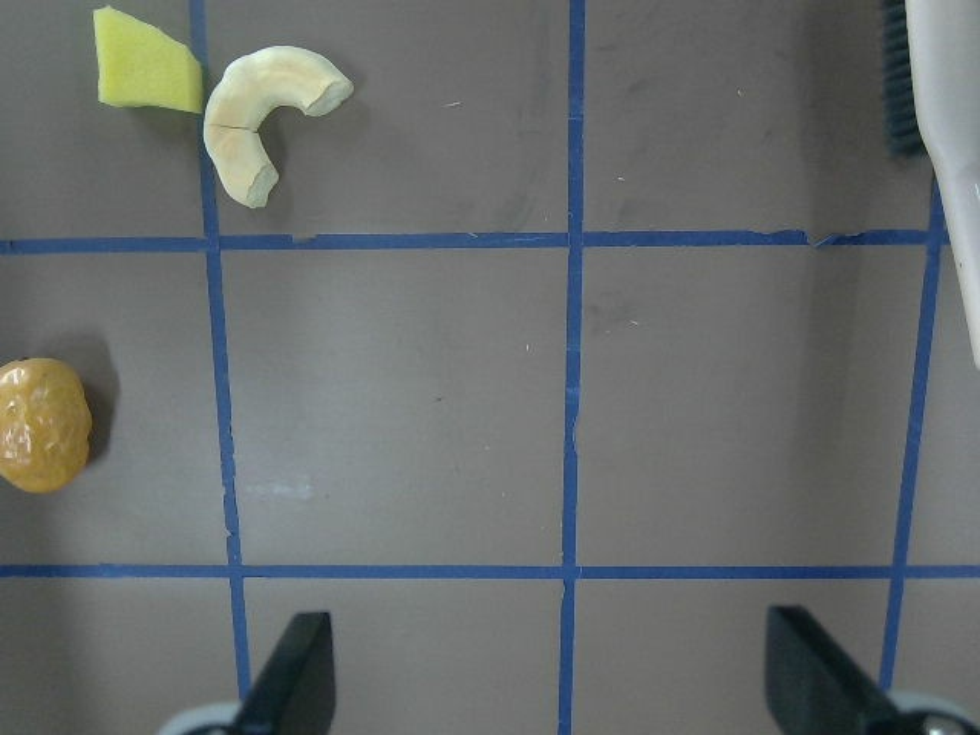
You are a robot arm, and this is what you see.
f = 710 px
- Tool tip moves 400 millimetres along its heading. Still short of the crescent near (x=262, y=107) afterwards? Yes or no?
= no
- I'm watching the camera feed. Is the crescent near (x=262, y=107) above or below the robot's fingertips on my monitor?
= above
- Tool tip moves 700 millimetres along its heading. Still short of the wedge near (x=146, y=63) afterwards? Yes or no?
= no
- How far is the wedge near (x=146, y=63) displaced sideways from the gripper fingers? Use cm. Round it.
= left: 23
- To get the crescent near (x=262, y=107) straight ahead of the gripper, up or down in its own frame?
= up
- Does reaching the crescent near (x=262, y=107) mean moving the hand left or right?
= left
